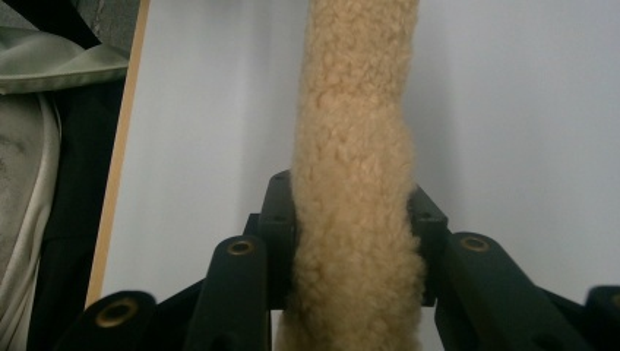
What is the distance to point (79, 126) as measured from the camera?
11.82 inches

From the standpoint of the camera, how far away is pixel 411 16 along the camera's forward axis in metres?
0.095

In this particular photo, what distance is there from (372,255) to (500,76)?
20.8cm

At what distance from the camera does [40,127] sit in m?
0.287

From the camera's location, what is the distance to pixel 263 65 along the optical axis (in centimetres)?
24.5

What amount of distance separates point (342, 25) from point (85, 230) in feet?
0.941

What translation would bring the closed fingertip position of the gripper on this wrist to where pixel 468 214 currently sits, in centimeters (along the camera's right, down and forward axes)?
(9.4, 1.9, 9.2)

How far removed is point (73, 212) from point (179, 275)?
13.6cm

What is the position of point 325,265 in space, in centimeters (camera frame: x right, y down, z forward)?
(0.4, 2.2, 7.8)

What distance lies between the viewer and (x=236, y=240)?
3.03 inches

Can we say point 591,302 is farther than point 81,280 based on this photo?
No

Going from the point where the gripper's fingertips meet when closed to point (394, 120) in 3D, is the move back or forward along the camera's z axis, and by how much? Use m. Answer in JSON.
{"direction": "back", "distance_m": 0.022}

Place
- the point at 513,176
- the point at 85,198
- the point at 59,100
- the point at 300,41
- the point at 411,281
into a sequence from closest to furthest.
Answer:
1. the point at 411,281
2. the point at 513,176
3. the point at 300,41
4. the point at 85,198
5. the point at 59,100

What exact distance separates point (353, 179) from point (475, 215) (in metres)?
0.156

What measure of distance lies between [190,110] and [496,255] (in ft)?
0.747

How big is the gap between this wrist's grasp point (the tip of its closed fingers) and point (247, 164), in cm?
12.8

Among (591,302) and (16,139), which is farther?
(16,139)

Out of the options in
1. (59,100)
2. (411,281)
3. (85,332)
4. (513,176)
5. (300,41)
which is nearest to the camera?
(85,332)

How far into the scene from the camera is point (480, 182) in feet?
0.684

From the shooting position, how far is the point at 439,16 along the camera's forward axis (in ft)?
0.783

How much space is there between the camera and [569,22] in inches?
8.92

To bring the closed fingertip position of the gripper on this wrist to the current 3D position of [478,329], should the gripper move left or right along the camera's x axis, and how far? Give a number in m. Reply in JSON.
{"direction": "right", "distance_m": 0.021}

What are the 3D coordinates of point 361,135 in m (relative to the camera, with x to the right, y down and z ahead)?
(0.014, -0.011, 0.086)

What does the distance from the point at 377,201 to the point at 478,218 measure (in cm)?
15.4

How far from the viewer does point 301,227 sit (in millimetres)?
84

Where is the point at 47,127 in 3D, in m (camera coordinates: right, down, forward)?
(-0.242, -0.044, 0.291)

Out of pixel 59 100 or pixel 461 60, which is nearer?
pixel 461 60
